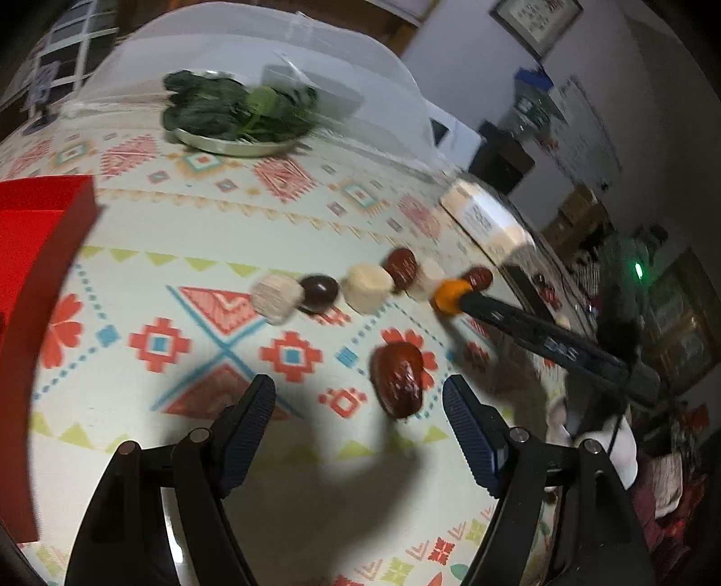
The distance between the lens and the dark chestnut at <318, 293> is 16.7 cm.
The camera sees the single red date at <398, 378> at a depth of 15.4 cm.
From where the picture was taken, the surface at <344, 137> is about 38.5 cm away.
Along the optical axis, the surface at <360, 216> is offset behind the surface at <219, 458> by 21.8 cm.
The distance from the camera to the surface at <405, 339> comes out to 20.8 cm.
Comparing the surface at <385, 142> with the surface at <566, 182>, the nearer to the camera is the surface at <385, 142>.
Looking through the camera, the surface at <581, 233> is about 202.8 cm away.
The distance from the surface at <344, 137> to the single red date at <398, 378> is 38.8 cm.
